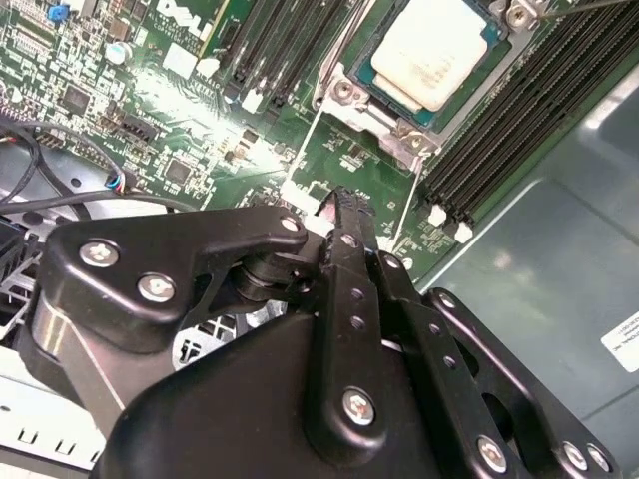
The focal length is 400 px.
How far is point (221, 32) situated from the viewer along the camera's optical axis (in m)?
0.159

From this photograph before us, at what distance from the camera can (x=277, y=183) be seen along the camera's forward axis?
22.2 cm

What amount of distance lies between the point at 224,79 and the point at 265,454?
177mm

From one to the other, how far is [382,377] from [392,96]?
0.154 m

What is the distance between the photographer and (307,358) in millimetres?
75

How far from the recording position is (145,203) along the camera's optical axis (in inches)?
9.41

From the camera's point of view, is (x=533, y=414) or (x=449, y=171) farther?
(x=449, y=171)

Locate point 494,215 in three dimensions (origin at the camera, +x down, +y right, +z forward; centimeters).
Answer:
(-1.3, 10.3, 23.0)

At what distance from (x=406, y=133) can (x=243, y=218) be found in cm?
12.7

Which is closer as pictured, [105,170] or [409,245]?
[105,170]

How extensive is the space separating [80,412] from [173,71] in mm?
174

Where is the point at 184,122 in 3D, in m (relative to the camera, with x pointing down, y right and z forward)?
(-0.059, -0.068, 0.203)

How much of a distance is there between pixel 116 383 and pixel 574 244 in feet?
0.621

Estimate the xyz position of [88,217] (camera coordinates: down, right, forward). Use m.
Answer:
(-0.012, -0.127, 0.219)

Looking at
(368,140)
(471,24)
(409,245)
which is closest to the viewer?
(471,24)

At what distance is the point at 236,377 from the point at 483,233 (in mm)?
204

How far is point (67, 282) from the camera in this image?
64mm

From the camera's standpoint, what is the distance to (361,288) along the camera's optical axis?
0.315ft

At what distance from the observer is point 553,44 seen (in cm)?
18.6

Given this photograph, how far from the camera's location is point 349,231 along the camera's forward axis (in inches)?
5.30

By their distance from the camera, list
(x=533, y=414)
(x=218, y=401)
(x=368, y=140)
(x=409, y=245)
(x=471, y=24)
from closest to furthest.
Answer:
(x=218, y=401) < (x=533, y=414) < (x=471, y=24) < (x=368, y=140) < (x=409, y=245)

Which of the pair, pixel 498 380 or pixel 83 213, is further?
pixel 83 213

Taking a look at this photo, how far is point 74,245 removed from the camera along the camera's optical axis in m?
0.068
